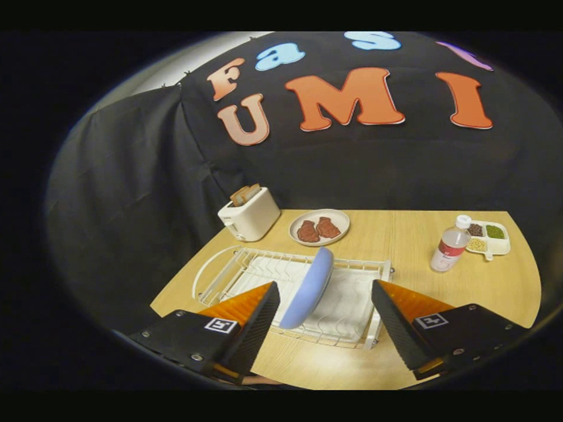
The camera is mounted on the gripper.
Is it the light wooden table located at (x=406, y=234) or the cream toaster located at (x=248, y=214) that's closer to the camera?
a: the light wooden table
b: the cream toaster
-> a
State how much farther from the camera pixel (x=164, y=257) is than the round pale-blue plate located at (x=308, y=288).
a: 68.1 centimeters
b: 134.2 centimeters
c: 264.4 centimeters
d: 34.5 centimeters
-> a
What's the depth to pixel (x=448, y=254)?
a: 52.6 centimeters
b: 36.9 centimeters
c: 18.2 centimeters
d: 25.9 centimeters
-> d
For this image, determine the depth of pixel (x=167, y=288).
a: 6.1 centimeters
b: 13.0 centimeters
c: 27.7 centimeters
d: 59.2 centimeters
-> d
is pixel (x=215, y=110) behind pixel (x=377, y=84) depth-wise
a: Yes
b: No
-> a
